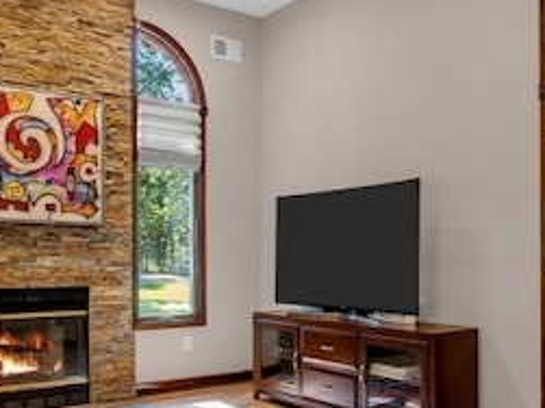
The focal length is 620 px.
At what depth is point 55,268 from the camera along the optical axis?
14.9 ft

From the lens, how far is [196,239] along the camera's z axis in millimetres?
5279

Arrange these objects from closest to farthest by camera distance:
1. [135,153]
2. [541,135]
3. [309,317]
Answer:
[541,135], [309,317], [135,153]

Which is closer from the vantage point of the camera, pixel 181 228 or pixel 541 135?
pixel 541 135

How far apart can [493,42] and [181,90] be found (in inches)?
103

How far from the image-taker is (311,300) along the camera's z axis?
4431 millimetres

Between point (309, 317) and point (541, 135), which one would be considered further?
point (309, 317)

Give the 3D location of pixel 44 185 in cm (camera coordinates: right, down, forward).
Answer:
(-159, -11, 448)

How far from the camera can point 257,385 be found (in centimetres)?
460

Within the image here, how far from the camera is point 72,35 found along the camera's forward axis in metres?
4.77

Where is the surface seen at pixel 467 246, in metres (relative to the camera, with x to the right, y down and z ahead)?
(1.20, 0.27, 3.76)

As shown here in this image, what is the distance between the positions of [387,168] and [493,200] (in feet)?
3.01

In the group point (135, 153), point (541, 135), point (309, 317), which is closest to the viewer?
point (541, 135)

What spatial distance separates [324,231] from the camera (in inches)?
172

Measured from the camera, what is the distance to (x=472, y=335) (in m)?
3.56

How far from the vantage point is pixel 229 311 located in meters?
5.33

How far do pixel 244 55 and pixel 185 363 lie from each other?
270cm

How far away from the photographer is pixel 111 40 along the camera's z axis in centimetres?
493

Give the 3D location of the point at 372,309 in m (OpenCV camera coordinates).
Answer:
(0.64, 0.68, 3.90)

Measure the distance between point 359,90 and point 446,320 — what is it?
1825 millimetres

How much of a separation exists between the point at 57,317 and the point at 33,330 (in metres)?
0.18

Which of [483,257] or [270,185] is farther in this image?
[270,185]

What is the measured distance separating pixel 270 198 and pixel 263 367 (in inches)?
61.0
